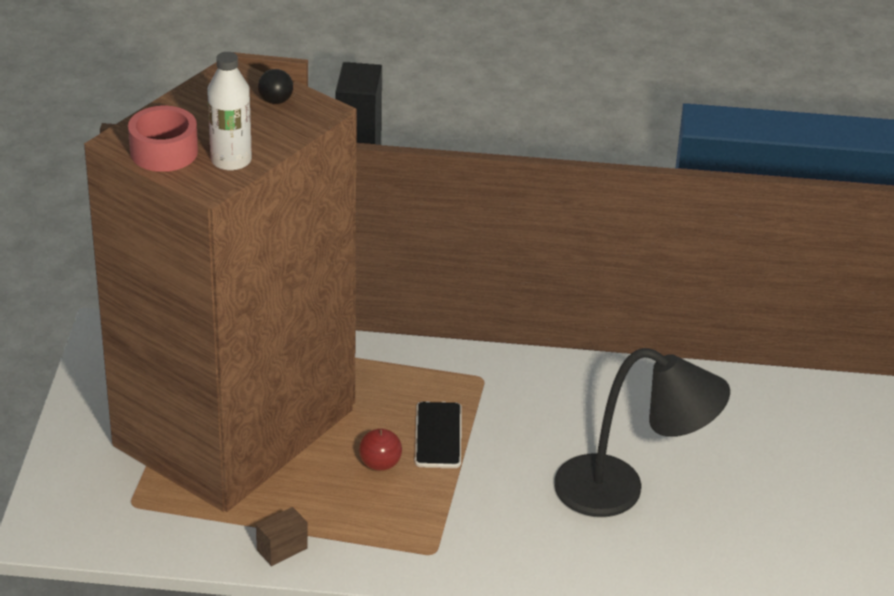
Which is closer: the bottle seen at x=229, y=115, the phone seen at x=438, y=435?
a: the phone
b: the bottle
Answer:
b: the bottle
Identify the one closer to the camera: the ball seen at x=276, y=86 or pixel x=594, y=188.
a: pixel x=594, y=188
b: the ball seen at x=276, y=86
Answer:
b: the ball seen at x=276, y=86
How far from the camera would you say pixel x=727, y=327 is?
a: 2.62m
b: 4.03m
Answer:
b: 4.03m
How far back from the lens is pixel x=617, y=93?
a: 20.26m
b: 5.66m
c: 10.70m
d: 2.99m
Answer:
b: 5.66m
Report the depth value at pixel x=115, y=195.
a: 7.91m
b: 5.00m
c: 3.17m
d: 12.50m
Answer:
c: 3.17m
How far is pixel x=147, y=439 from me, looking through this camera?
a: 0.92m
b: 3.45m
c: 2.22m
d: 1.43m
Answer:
b: 3.45m
